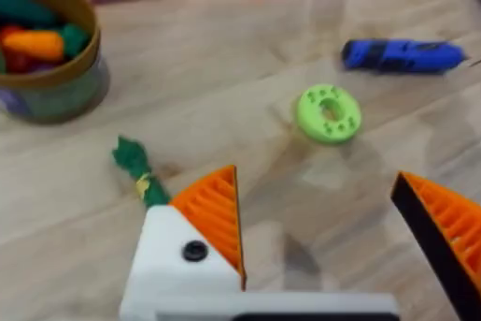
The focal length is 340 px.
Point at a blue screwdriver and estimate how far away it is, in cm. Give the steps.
Location: (383, 55)
Edges: (403, 71), (404, 39)
Span in pixels = √((404 - 403)² + (71 - 39)²) = 32 px
Actual span ≈ 4.7 cm
Distance from the camera = focal length × actual span / span in pixels = 340 × 4.7 / 32 = 49.9 cm
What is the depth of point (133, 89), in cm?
44.5
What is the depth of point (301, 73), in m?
0.52
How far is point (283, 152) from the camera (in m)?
0.45
